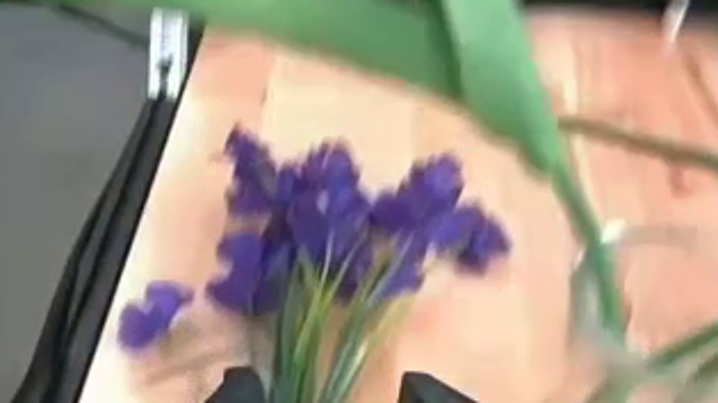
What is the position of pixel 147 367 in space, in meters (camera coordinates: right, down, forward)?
(-0.093, 0.073, 0.310)

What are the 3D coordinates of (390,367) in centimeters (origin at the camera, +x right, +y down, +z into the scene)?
(1.3, 7.2, 31.7)

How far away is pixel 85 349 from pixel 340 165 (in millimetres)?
140

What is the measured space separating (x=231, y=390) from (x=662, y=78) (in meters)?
0.444

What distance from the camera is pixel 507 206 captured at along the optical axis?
1.295ft

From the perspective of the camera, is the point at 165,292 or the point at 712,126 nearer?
the point at 165,292

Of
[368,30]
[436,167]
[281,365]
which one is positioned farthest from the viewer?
[436,167]

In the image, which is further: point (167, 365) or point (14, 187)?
point (14, 187)

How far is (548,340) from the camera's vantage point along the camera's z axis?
33.1cm

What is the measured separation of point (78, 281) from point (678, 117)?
346 millimetres

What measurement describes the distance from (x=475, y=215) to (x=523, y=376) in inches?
3.25

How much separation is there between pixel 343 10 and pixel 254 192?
203 millimetres

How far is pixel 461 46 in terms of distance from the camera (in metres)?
0.137

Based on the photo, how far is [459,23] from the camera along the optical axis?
0.446 feet

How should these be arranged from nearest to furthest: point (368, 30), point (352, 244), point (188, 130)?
point (368, 30) < point (352, 244) < point (188, 130)

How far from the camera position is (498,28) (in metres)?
0.138

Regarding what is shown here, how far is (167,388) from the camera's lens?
0.303 m

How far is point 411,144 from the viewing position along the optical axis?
16.90 inches

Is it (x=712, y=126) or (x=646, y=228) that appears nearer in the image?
(x=646, y=228)

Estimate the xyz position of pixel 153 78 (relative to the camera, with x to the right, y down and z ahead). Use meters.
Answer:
(-0.126, -0.075, 0.448)

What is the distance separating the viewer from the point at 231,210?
37.2 cm

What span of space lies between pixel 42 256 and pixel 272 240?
49.54 inches

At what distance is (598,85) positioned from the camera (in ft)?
1.554
